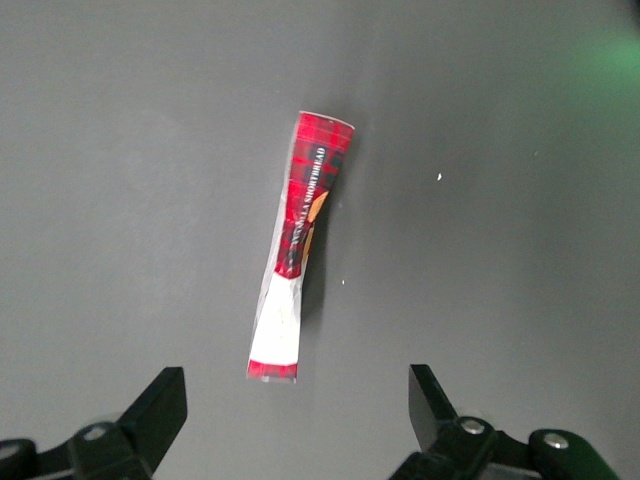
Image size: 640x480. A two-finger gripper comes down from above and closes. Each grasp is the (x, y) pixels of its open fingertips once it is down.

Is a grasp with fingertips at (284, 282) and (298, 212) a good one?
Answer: No

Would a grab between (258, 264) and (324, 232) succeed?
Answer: Yes

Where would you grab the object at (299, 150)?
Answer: [[263, 244], [319, 255]]

